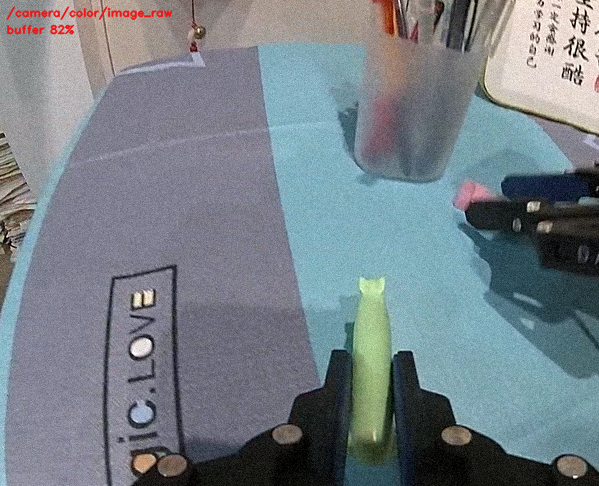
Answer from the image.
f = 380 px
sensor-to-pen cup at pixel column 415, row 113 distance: 19.6 centimetres
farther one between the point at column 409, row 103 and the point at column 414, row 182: the point at column 414, row 182
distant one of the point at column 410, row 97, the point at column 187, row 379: the point at column 410, row 97
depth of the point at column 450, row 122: 20.2 centimetres
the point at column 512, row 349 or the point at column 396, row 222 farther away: the point at column 396, row 222
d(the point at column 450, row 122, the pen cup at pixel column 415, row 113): 2.4 centimetres
